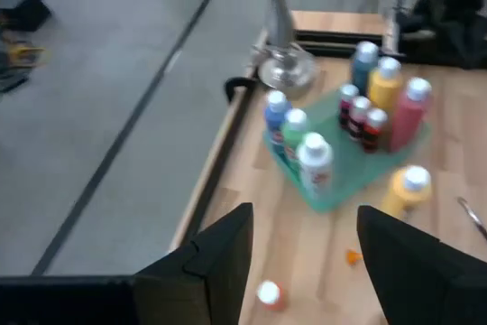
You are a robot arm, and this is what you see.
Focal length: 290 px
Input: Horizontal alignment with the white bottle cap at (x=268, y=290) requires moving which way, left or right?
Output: Left
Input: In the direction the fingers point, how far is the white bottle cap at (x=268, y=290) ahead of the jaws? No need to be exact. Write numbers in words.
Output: Twenty centimetres
